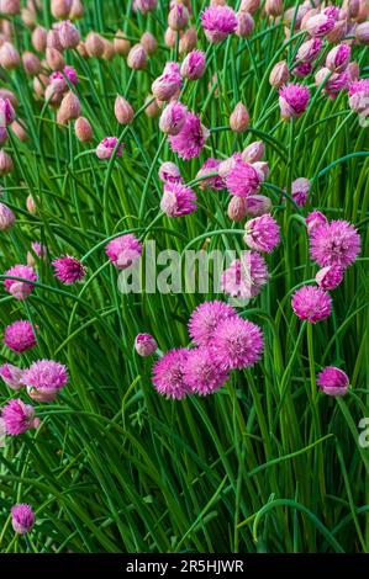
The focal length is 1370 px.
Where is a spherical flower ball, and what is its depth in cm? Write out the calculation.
Position in the image: (172, 375)
Endpoints: (170, 397), (173, 350)
Apparent size = √((173 − 170)² + (397 − 350)²) = 47 px
Actual size ≈ 3.0 cm
Depth = focal length × actual size / apparent size = 1370 × 3.0 / 47 = 87.4 cm
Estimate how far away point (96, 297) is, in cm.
110.1
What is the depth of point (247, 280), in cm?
84.3
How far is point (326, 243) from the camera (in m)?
0.845
